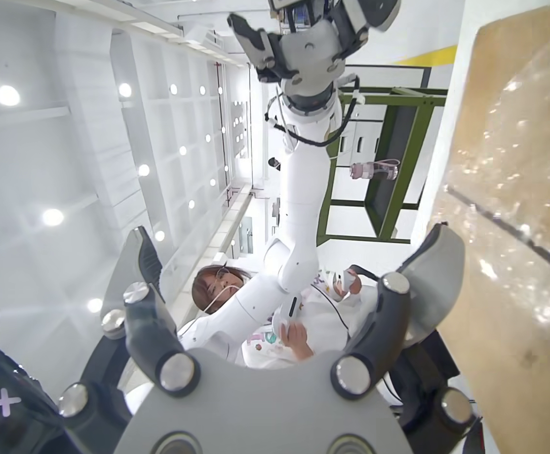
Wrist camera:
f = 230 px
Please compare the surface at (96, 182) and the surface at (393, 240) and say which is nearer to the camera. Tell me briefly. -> Going with the surface at (393, 240).
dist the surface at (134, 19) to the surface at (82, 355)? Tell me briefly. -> Straight line: 5.60 m.
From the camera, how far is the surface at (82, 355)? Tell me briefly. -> That's 3.57 m.
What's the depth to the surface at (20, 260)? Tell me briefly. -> Estimated at 3.06 m.
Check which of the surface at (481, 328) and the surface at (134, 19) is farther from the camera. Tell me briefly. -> The surface at (134, 19), I'd say.
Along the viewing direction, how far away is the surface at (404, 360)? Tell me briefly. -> Approximately 0.08 m.
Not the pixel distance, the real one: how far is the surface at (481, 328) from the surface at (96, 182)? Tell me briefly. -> Close to 5.11 m.
